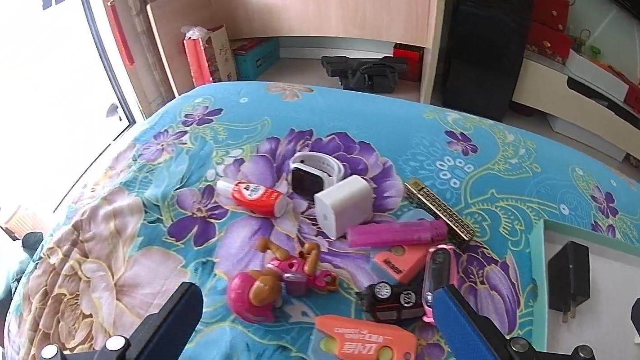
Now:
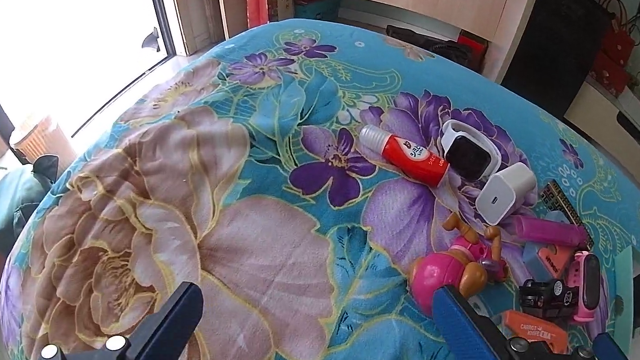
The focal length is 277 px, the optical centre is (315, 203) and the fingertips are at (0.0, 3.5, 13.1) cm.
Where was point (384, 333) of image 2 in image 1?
[219, 336]
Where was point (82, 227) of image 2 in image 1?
[52, 281]
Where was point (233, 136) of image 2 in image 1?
[133, 207]
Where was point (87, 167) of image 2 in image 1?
[52, 240]
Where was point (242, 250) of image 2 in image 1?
[137, 285]
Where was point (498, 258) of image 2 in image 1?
[313, 269]
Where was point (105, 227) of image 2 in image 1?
[64, 279]
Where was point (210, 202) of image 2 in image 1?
[122, 255]
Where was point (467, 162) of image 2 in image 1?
[309, 187]
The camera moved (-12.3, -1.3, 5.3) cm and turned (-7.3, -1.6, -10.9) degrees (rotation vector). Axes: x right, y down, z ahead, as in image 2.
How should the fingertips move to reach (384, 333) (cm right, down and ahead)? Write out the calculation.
Same point in image 1: (219, 336)
Lens distortion: too large to triangulate
Estimated depth ≈ 14.4 cm
Right of the camera ≈ 4.0 cm
Down from the camera ≈ 7.5 cm
From the fingertips = (right, down, depth) − fingertips = (4.0, 7.5, 14.4) − (0.0, 3.5, 13.1) = (4.0, 4.0, 1.3) cm
Would closing now pinch that exact spot? no
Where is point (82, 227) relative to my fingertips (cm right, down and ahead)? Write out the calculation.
Same point in image 1: (52, 281)
Lens distortion: too large to triangulate
Estimated depth ≈ 15.7 cm
Right of the camera ≈ -18.0 cm
Down from the camera ≈ 1.9 cm
From the fingertips = (right, down, depth) − fingertips = (-18.0, 1.9, 15.7) − (0.0, 3.5, 13.1) = (-18.0, -1.6, 2.6) cm
Would closing now pinch that exact spot? no
